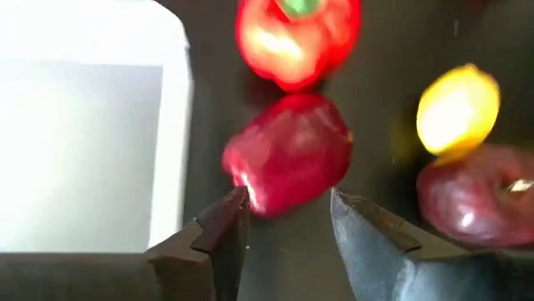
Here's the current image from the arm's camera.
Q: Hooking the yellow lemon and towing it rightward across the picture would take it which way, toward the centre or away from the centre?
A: Away from the centre.
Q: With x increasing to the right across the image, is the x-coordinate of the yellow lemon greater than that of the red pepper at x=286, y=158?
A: Yes.
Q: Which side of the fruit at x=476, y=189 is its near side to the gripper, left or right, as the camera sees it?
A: Left.
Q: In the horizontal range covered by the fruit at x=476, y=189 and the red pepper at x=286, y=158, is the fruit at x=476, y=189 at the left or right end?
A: Right.
